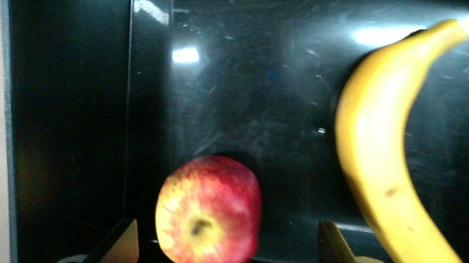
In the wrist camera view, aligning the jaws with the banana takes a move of 9.3cm right and 3.3cm up.
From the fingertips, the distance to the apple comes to 1.7cm.
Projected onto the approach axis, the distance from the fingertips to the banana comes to 2.4cm.
